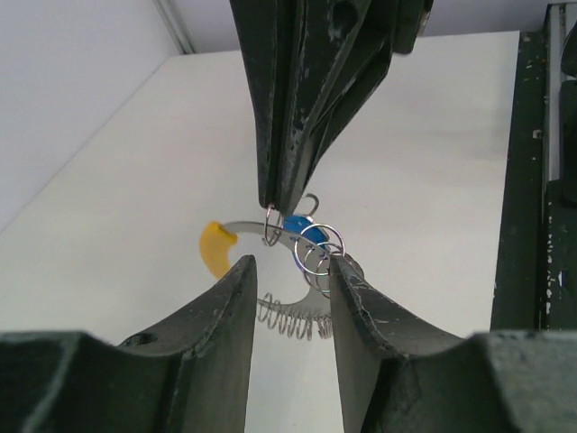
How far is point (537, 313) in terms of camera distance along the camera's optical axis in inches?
12.57

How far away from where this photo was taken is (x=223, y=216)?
49.9 cm

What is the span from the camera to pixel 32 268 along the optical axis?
54.1 cm

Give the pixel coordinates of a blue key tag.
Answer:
[299,225]

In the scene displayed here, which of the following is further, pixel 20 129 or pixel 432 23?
pixel 432 23

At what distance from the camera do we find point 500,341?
0.03 m

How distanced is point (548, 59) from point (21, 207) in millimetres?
826

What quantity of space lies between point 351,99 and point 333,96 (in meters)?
0.02

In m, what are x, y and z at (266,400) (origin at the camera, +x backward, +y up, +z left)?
(-0.334, -0.158, 0.019)

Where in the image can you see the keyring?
[309, 252]

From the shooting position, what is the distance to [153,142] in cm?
66.4

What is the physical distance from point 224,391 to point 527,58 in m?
0.63

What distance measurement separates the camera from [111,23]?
0.75 m

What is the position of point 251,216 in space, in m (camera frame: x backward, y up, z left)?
(-0.484, 0.001, 0.045)

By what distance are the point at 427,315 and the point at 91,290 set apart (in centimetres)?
39.2

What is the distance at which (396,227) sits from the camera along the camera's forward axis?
41.1 centimetres

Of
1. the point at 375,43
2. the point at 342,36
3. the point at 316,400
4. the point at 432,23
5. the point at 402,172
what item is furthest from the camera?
the point at 432,23

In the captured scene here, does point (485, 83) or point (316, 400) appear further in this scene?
point (485, 83)

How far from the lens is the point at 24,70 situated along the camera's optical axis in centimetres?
62.2
